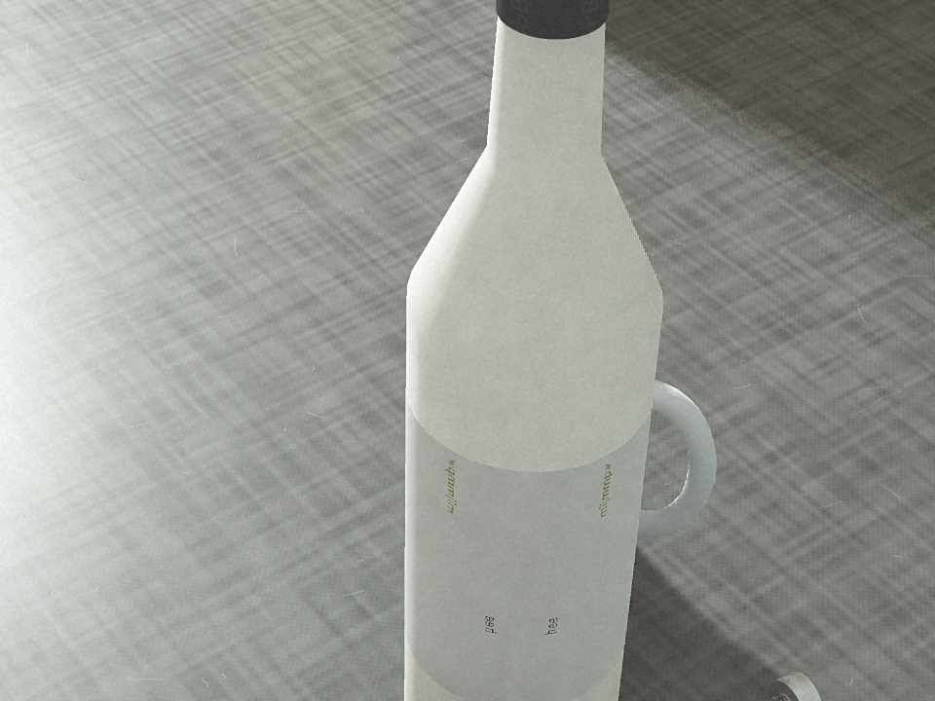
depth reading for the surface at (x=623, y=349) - 57.7 centimetres
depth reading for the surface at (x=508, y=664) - 65.1 centimetres
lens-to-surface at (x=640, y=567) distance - 77.0 centimetres
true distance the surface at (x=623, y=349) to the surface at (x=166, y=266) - 37.1 centimetres
